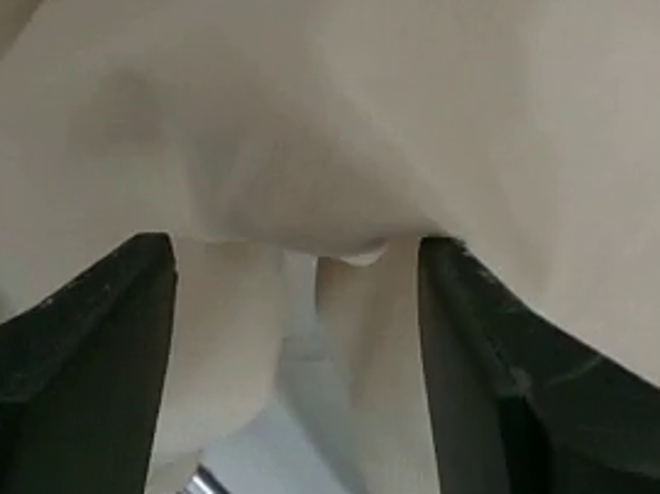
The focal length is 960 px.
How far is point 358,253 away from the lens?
0.204m

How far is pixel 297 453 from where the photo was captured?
1.058 ft

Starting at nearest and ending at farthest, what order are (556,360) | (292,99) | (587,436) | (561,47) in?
(587,436) → (556,360) → (292,99) → (561,47)

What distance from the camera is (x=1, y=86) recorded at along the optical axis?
0.713ft

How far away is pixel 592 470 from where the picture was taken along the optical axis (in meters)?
0.061

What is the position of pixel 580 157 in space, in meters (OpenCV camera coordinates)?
(0.065, -0.023, 0.244)

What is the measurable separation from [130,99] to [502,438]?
0.141m

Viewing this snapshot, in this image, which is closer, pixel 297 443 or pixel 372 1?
pixel 372 1

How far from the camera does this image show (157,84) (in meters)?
0.202

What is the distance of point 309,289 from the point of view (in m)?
0.297

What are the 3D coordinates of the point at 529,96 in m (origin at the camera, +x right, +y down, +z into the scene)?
(0.049, -0.037, 0.232)

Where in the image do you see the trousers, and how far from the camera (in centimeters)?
(365, 67), 20.2 centimeters

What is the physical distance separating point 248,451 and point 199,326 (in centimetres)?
10.5

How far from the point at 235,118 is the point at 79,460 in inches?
4.30

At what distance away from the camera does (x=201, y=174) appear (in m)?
0.205

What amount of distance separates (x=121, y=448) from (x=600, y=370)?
0.059 meters

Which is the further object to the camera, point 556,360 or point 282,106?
point 282,106

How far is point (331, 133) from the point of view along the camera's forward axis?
0.193 m
